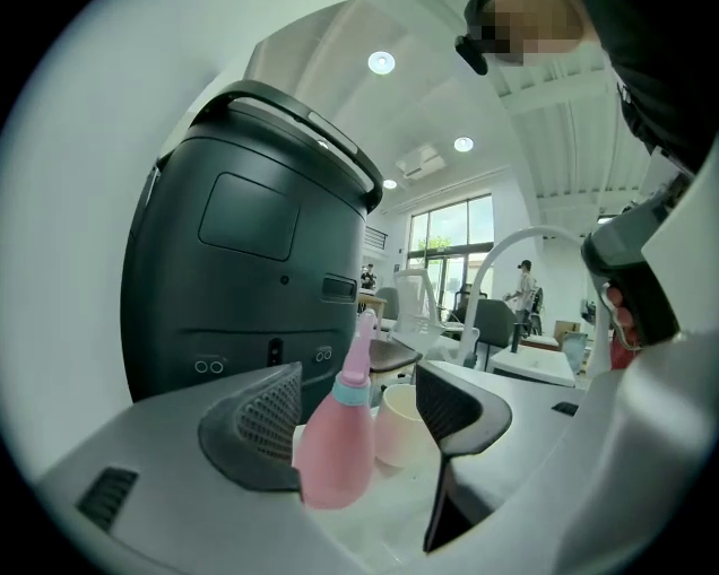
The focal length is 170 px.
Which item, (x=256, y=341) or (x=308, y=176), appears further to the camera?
(x=308, y=176)

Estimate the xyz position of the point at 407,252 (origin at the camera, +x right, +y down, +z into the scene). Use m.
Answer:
(1.880, -1.373, 6.458)

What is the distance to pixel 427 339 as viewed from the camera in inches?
36.12

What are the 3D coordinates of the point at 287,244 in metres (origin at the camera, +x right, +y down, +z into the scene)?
(-0.135, -0.081, 0.301)

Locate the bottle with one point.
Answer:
(337, 443)

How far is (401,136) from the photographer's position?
3.92 metres

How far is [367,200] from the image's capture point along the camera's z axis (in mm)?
471

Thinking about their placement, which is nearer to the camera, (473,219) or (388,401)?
(388,401)

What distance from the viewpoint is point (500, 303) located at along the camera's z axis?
127.8cm

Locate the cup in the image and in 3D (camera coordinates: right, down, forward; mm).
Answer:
(399,425), at (50, 174, 178)

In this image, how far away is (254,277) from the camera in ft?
0.87

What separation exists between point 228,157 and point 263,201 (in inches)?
4.02

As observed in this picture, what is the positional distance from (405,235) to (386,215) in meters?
1.36

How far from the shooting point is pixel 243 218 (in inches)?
9.43

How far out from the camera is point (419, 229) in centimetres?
619.2

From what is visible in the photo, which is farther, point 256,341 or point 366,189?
point 366,189

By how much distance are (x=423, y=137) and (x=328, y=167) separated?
564.7 centimetres

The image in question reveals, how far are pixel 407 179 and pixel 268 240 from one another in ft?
22.30

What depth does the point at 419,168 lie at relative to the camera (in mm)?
4850
